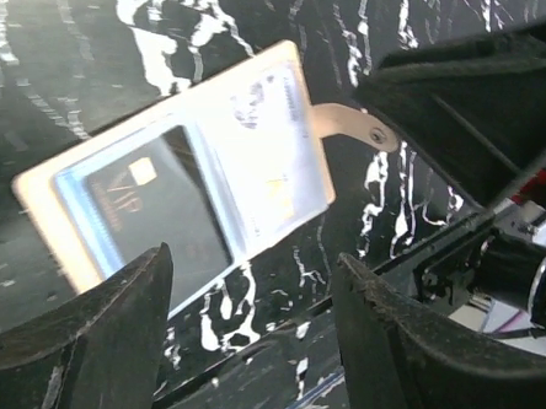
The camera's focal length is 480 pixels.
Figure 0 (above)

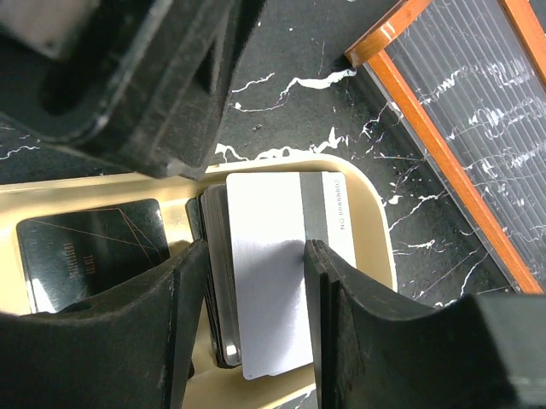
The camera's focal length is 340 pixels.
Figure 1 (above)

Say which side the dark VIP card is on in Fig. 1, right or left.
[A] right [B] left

[B]

